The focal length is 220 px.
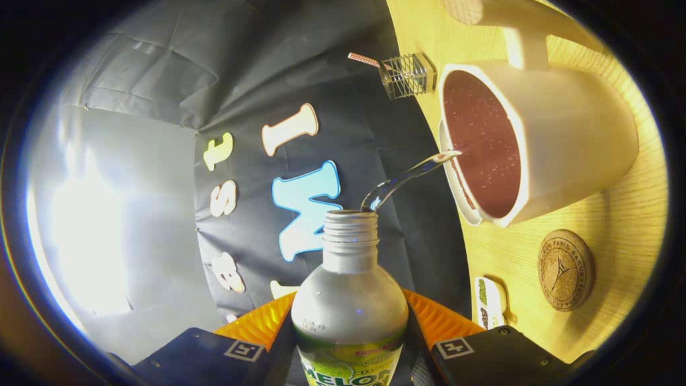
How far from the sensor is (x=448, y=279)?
0.527 m

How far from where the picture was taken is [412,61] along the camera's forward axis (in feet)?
1.179

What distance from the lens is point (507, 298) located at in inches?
8.02

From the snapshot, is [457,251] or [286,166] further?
[286,166]

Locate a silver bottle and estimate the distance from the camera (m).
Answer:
[349, 309], 0.084 m

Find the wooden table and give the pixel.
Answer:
[625,223]

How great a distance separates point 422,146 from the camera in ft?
2.033

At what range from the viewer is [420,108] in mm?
638

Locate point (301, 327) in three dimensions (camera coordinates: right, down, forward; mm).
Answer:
(-22, 76, 88)

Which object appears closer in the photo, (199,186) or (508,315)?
(508,315)

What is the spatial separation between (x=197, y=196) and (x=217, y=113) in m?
0.585

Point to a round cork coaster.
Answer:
(565, 270)

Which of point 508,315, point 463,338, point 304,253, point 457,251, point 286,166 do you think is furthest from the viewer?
point 286,166

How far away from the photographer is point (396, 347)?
8.7cm

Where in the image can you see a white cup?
(575, 136)

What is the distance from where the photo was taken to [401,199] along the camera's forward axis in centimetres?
62.2

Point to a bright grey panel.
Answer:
(110, 223)

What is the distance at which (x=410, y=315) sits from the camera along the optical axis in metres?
0.097

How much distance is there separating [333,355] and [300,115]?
90.3 cm

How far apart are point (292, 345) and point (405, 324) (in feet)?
0.210

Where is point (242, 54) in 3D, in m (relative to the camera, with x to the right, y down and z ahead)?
(-0.462, -0.733, 0.719)

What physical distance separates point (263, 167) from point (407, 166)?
1.916ft

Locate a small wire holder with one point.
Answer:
(409, 75)
